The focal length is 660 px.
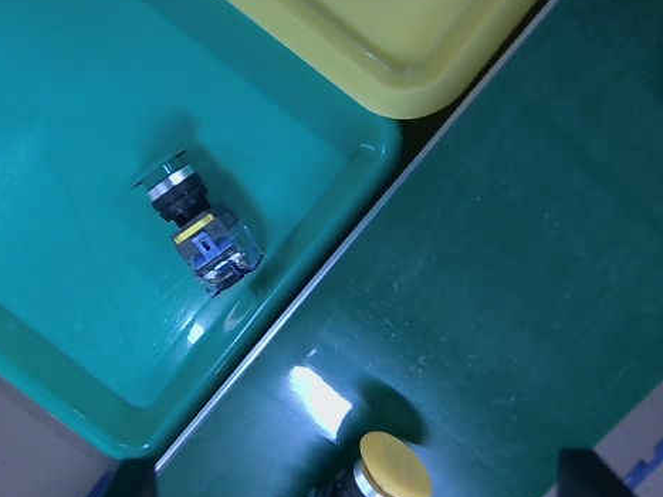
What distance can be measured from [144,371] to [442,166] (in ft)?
0.716

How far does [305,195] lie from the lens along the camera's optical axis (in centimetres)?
36.6

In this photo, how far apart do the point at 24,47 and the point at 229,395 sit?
0.720 feet

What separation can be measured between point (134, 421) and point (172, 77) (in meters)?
0.200

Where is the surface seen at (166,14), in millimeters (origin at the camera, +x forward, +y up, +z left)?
(347, 125, 88)

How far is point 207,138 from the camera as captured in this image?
361 mm

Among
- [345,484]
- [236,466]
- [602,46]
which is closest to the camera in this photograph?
[602,46]

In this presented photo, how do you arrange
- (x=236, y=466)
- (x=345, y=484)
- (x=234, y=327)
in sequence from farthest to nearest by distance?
(x=234, y=327) > (x=236, y=466) > (x=345, y=484)

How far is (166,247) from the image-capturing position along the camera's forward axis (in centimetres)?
37.5

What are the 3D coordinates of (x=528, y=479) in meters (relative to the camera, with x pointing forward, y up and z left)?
(0.318, -0.109, -0.093)

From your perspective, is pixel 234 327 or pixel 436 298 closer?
pixel 436 298

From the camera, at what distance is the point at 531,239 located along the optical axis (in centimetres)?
29.6

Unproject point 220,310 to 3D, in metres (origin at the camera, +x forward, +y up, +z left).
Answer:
(0.381, -0.036, 0.064)

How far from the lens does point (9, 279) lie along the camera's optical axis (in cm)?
38.1

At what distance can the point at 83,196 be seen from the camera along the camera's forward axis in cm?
37.0

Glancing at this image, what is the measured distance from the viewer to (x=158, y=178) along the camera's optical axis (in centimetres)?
34.1

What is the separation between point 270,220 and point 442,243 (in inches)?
4.38

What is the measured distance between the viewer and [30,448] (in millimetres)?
406

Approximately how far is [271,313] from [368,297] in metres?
0.071

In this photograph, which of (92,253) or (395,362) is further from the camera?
(92,253)

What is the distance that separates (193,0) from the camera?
0.343 meters

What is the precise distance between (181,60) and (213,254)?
0.354ft
